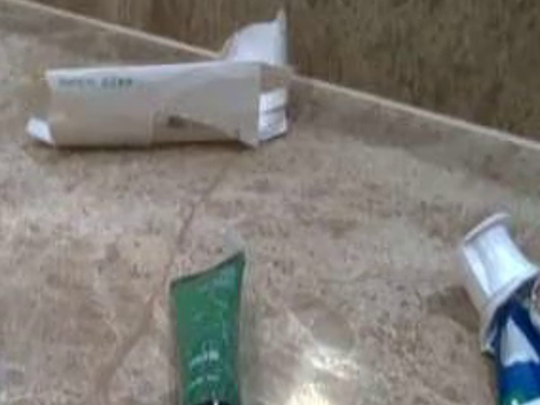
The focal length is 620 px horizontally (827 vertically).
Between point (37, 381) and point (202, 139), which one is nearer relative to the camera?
point (37, 381)

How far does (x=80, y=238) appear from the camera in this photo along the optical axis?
0.313 m

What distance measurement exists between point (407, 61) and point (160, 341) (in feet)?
0.715

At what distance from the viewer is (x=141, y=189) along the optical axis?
1.131ft

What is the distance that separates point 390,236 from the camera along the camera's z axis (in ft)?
1.060

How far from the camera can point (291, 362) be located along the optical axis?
262mm

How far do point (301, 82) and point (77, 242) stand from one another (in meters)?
0.189

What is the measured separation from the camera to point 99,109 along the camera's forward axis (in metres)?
0.362

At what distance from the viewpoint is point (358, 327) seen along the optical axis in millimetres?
278

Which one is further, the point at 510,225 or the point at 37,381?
the point at 510,225

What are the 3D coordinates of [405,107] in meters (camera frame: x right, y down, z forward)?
(0.084, -0.044, 0.409)

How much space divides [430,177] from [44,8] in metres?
0.351

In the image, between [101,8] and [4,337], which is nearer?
[4,337]

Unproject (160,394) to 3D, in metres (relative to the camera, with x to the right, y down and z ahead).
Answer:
(-0.045, 0.059, 0.246)

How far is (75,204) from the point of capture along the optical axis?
0.334 m

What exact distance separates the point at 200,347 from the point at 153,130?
162 mm

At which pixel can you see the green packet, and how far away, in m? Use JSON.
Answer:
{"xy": [208, 331], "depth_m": 0.239}

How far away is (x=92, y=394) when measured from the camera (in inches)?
9.60
